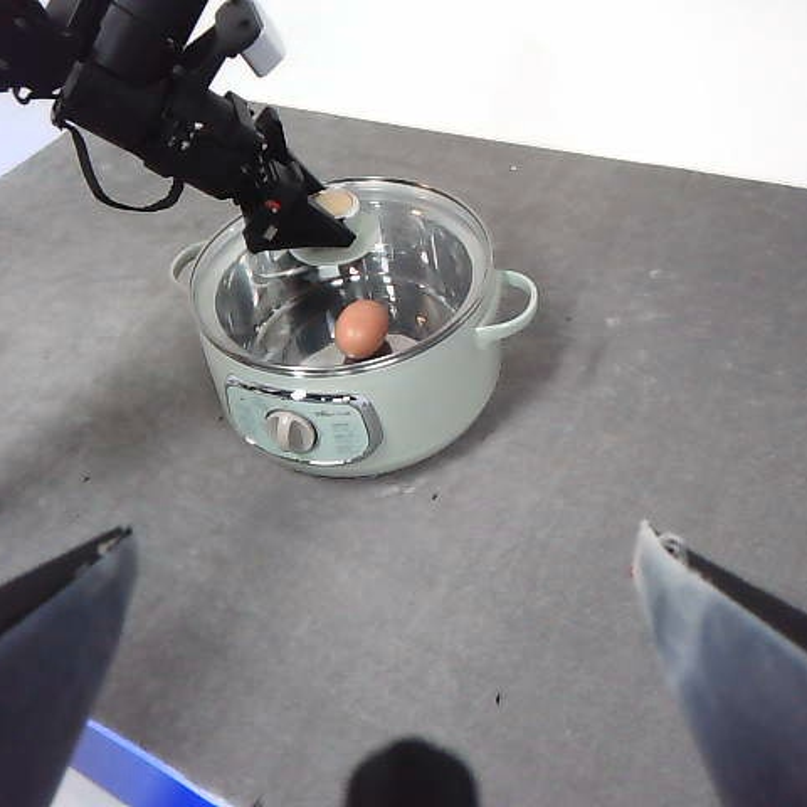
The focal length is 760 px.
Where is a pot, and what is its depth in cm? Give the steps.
Location: (323, 412)
Edges: (213, 383), (511, 270)
Apparent span = sqrt((511 - 213)^2 + (383 - 270)^2) = 319 px
Actual span ≈ 24.5 cm
Depth = focal length * actual span / apparent span = 760 * 24.5 / 319 = 58.4 cm
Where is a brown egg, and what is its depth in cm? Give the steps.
Location: (363, 320)
Edges: (335, 329), (387, 329)
Apparent span = 387 - 335 = 52 px
Actual span ≈ 4.4 cm
Depth = focal length * actual span / apparent span = 760 * 4.4 / 52 = 64.3 cm
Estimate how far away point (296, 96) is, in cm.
106.3
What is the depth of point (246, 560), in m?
0.578
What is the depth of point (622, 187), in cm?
85.2
